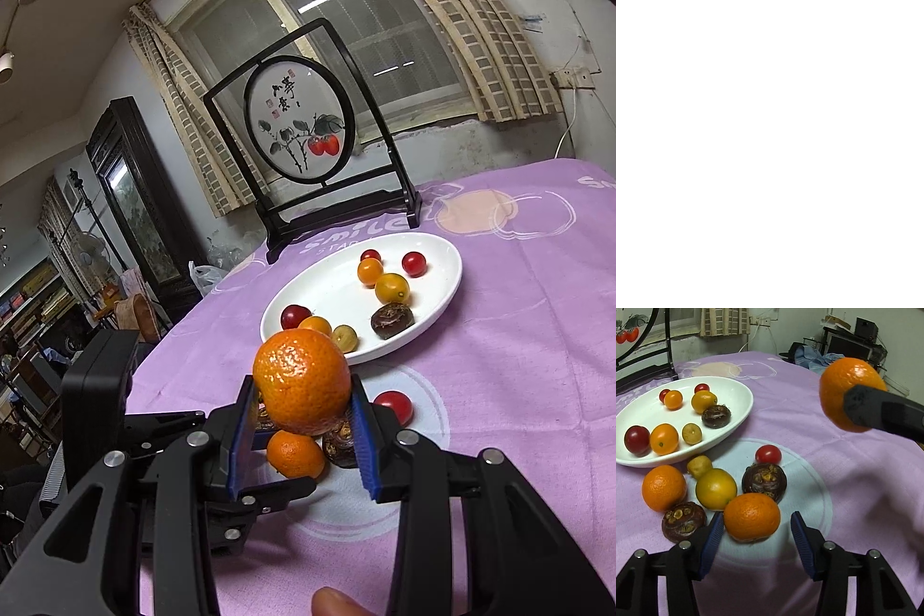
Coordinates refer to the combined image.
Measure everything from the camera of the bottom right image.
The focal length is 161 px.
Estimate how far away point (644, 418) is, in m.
0.231
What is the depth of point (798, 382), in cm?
36.8
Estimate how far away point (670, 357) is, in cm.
33.6
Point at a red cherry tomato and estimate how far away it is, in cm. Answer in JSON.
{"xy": [768, 453], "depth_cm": 17.0}
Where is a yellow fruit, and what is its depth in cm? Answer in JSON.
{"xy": [716, 489], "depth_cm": 12.6}
